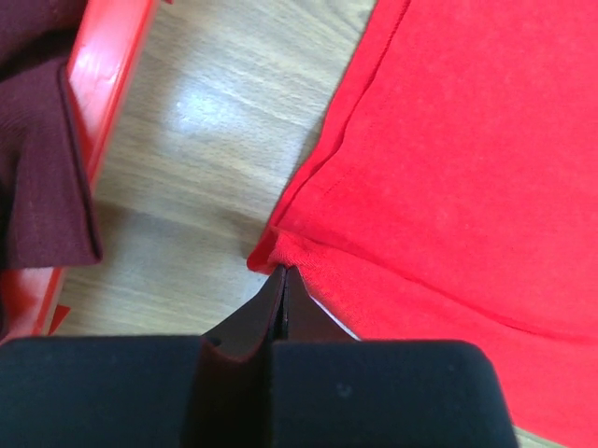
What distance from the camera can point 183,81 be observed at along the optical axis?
17.2 cm

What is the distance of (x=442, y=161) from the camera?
210mm

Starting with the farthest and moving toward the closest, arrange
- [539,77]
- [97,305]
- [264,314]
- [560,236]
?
[560,236] → [539,77] → [97,305] → [264,314]

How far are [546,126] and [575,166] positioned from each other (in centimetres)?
3.7

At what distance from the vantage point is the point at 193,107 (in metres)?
0.17

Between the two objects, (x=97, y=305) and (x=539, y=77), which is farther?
(x=539, y=77)

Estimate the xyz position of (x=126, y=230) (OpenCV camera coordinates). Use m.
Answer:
(-0.086, 0.001, 0.178)

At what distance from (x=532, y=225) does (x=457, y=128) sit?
0.290 feet

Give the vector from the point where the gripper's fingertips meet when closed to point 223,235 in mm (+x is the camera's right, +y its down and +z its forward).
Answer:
(-34, -15, 42)

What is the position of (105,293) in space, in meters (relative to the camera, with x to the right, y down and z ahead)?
(-0.098, 0.033, 0.181)

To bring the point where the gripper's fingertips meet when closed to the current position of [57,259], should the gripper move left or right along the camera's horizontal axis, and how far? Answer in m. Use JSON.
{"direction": "left", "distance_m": 0.057}

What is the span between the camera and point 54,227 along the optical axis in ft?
0.30

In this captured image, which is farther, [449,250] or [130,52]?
[449,250]

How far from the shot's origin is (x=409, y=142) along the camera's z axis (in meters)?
0.20

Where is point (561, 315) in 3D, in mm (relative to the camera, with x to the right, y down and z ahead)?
(189, 63, 264)

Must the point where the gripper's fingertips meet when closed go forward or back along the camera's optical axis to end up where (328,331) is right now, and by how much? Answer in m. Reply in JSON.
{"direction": "back", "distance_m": 0.067}

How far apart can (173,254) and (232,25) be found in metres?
0.12

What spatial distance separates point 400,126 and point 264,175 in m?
0.08

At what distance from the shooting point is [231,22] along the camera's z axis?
0.17 m

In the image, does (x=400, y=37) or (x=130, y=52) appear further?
(x=400, y=37)

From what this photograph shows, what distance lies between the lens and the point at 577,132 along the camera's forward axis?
0.744 ft

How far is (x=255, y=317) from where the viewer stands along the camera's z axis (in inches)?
3.59

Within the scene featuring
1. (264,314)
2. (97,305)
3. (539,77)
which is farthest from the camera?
(539,77)

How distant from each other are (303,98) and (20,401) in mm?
179

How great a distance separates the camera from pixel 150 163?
175 millimetres

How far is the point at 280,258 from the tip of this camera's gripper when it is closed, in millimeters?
48
